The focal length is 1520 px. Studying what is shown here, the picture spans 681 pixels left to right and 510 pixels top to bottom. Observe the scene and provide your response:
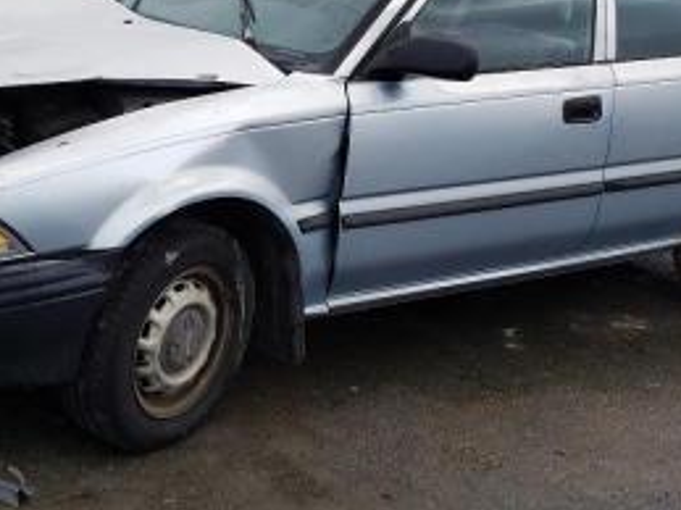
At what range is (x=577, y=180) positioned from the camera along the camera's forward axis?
16.5 ft

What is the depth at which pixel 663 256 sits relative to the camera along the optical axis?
669 centimetres

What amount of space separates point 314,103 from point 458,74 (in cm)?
42

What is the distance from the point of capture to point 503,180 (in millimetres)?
4771

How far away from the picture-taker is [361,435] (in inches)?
176

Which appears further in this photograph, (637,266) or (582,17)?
(637,266)

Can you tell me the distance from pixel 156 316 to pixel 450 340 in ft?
5.24

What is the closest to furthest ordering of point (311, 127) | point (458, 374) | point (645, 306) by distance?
1. point (311, 127)
2. point (458, 374)
3. point (645, 306)

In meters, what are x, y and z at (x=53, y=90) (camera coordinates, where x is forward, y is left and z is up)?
(3.98, 0.76, 0.44)

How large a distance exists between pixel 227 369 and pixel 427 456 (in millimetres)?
635

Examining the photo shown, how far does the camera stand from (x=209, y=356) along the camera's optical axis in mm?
4193

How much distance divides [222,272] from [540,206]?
4.27 feet

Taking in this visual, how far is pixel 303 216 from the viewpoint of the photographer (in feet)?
13.9

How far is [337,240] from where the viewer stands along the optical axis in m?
4.35

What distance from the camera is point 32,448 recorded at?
4065mm

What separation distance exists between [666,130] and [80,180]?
2412 mm

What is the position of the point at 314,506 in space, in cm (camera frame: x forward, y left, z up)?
(398, 7, -65)

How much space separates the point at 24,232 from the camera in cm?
364

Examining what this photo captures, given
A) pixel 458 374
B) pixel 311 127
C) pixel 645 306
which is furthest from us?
pixel 645 306

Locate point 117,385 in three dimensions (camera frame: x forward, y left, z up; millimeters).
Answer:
(3900, 575, -334)

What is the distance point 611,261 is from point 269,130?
5.93 ft

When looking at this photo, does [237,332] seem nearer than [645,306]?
Yes

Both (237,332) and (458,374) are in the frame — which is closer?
(237,332)
